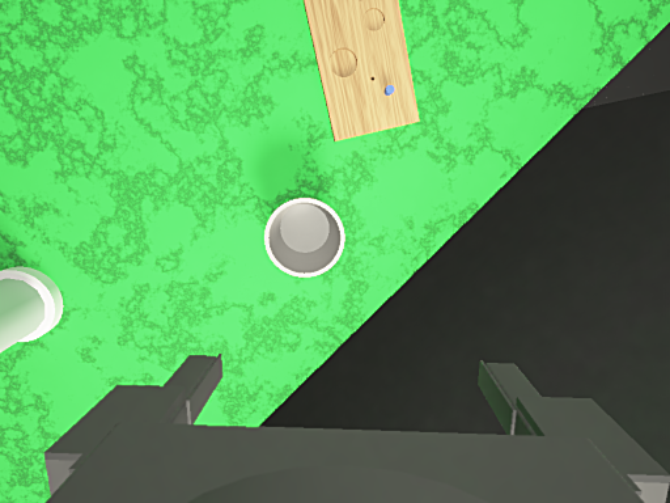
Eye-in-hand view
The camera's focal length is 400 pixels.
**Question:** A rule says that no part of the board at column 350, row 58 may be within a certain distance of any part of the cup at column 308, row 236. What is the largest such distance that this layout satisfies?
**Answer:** ~7 cm.

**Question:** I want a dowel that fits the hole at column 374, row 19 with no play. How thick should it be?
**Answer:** ~2 cm.

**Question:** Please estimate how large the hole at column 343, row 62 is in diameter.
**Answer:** ~3 cm.

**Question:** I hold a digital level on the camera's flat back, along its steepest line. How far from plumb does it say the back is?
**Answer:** ~77 deg.

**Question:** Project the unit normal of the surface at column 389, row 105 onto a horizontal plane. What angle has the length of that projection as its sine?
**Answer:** ~0 deg.

